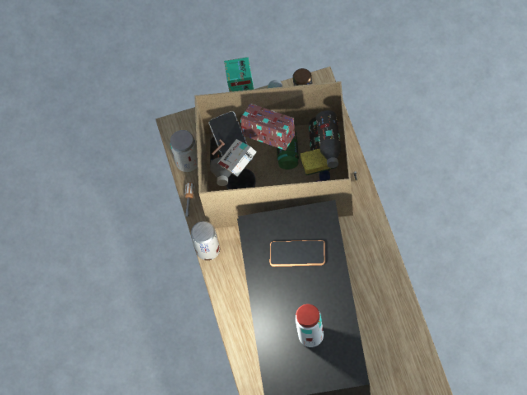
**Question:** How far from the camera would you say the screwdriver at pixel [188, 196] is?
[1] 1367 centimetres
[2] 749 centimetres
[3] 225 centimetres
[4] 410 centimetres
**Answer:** [4]

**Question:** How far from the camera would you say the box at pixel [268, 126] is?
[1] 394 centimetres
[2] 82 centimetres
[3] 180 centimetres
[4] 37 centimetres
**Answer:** [1]

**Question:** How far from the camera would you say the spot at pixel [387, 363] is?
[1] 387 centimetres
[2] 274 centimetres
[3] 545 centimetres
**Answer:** [1]

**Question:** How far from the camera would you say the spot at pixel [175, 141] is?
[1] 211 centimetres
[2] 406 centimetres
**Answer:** [2]

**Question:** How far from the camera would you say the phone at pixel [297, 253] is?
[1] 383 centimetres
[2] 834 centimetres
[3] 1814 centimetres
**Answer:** [1]

